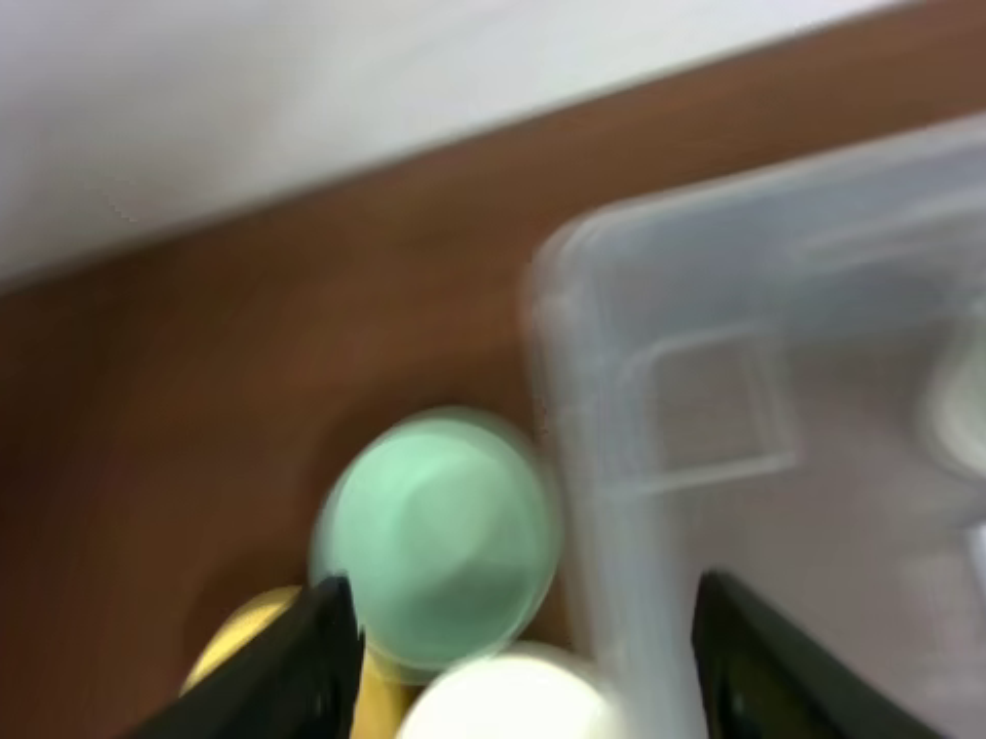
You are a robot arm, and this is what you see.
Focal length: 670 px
Quick one: fingertip distance to the container at (759, 298)?
Answer:
26cm
Quick one: fingertip distance to the green cup?
Answer:
29cm
